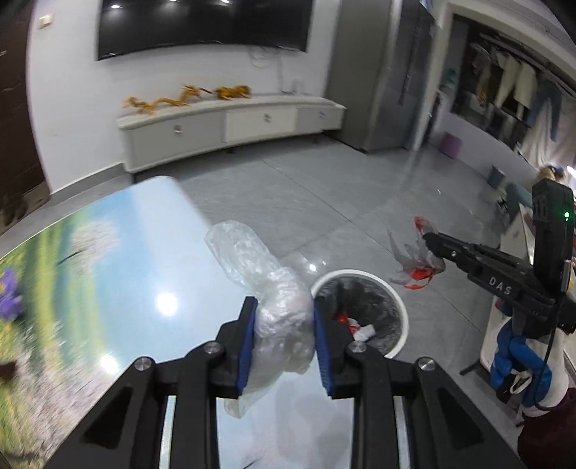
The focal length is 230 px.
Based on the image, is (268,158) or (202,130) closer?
(202,130)

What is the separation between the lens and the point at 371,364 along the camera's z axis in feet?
0.218

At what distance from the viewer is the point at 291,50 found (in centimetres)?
144.1

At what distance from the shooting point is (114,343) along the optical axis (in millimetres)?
176

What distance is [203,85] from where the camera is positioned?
1.282m

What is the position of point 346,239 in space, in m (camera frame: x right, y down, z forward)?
(0.270, 0.021, 1.062)

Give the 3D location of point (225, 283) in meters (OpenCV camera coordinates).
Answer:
(-0.073, 0.056, 0.261)

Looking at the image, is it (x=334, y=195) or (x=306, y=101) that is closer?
(x=334, y=195)

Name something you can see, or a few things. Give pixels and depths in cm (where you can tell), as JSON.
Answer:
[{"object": "crumpled clear plastic bag", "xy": [265, 285]}, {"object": "grey floor", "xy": [326, 198], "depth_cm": 130.6}]

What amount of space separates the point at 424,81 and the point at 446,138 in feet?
4.332

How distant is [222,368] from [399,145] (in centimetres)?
287.3

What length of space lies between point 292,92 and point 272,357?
2.134 metres

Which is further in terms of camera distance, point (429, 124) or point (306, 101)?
point (429, 124)

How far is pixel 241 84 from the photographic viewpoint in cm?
145.5

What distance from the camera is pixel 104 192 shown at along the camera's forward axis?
1.105 metres

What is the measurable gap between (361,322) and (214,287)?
460 mm

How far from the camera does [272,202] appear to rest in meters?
1.206

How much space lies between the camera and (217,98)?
133.5 cm
